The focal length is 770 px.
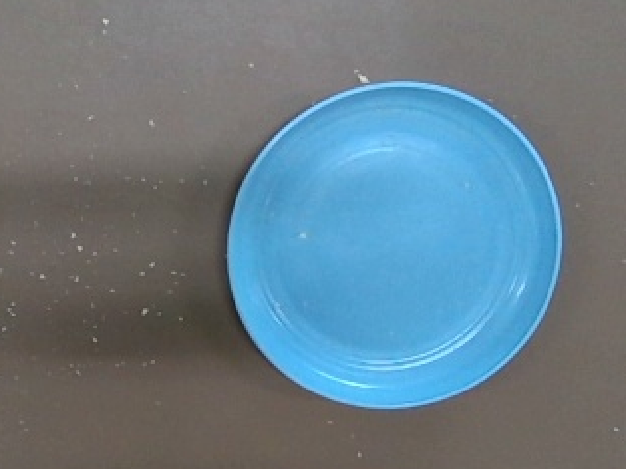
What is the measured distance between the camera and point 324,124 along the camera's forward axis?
1.488 feet

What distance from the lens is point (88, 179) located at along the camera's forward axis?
0.45 metres

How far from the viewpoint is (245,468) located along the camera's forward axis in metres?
0.51

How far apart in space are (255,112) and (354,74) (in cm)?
6.3

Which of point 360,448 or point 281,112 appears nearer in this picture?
point 281,112

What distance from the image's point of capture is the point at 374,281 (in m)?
0.49

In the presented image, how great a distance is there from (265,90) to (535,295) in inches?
8.10

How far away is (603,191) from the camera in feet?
1.67

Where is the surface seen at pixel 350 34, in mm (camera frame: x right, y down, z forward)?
(21, -118, 460)

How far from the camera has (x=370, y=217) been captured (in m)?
0.48

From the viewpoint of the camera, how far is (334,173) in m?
0.47

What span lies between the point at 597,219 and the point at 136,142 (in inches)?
11.47

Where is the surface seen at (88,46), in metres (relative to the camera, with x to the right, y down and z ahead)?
(-0.131, -0.110, 0.436)

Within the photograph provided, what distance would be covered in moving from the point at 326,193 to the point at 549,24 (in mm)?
166

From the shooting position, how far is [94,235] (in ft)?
1.51

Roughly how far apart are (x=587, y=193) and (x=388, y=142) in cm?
13.3

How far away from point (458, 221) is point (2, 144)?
0.28m

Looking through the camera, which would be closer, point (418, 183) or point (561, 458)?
point (418, 183)

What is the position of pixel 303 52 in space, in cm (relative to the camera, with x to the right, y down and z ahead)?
(-0.7, -10.8, 45.8)

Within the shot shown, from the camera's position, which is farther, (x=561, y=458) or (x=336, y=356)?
(x=561, y=458)

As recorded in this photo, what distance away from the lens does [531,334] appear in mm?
489
